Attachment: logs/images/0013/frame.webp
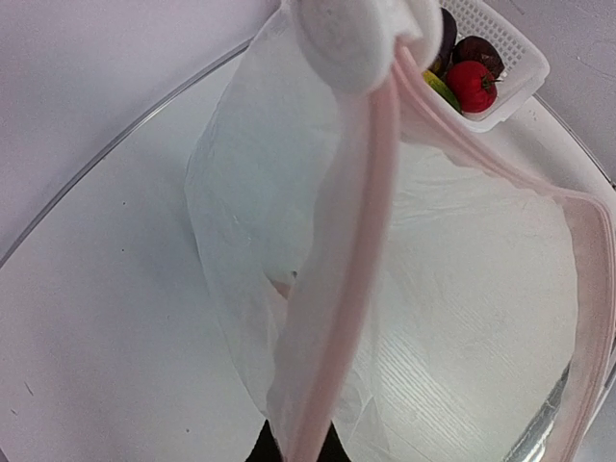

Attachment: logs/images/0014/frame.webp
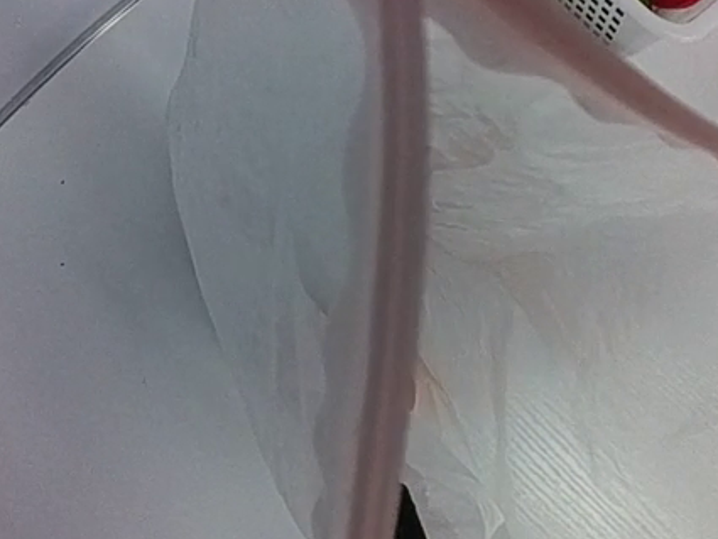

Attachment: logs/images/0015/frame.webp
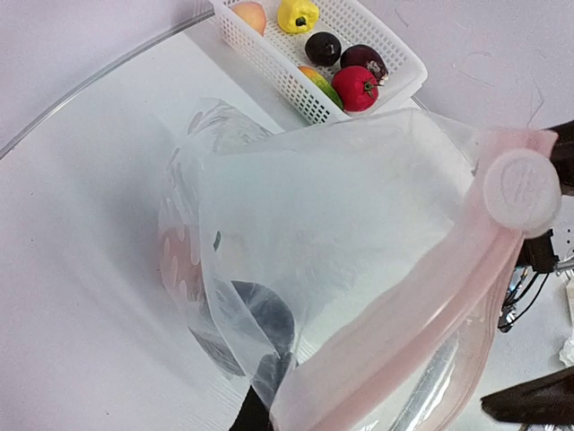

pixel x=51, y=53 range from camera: 0.31 metres
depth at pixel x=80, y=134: 0.37 metres
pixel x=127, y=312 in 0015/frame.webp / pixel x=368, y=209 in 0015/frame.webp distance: 0.33 metres
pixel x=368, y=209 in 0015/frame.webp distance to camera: 0.39 metres
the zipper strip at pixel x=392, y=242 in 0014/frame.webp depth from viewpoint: 0.38 metres
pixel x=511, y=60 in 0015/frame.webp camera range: 0.41 metres
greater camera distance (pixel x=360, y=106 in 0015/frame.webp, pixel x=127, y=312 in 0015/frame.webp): Pixel x=360, y=106 in 0015/frame.webp
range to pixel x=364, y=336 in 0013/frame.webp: 0.33 metres
